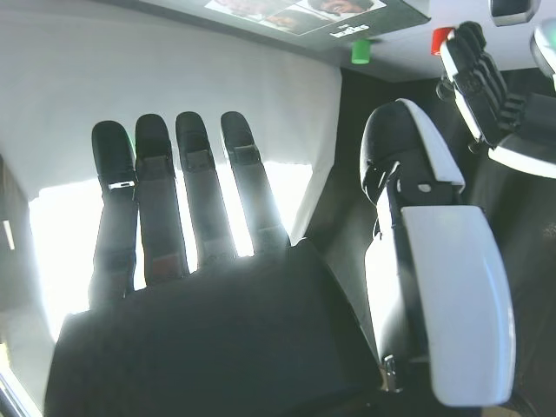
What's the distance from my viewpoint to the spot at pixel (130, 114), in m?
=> Looks like 0.384 m.
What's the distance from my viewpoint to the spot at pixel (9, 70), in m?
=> Looks like 0.291 m.
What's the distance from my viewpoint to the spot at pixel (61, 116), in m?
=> Looks like 0.340 m.
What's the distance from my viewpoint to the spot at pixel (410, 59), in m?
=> Looks like 0.532 m.
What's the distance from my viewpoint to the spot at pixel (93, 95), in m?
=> Looks like 0.350 m.
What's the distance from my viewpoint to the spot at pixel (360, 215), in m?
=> Looks like 0.865 m.
